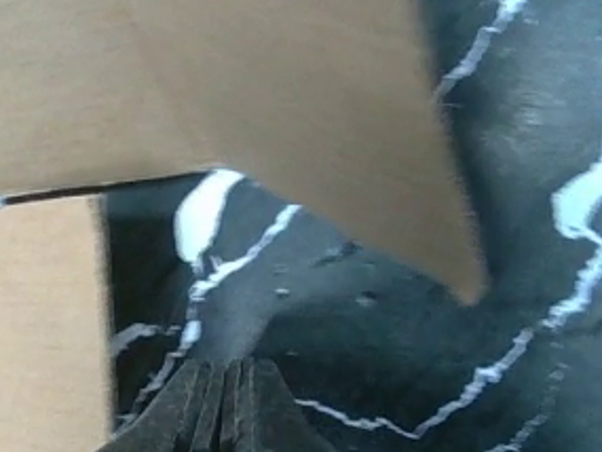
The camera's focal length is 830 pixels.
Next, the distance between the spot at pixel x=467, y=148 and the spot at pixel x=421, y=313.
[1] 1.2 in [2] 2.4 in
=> [1]
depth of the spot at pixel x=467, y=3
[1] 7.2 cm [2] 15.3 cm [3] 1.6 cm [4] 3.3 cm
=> [2]
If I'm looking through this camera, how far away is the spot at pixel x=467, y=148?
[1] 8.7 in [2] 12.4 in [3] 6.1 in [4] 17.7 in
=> [3]
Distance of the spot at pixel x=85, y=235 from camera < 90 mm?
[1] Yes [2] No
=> [2]
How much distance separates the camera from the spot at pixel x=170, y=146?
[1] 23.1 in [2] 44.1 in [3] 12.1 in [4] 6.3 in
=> [4]
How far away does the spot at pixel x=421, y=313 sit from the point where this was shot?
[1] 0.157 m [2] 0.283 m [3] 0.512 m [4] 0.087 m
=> [1]
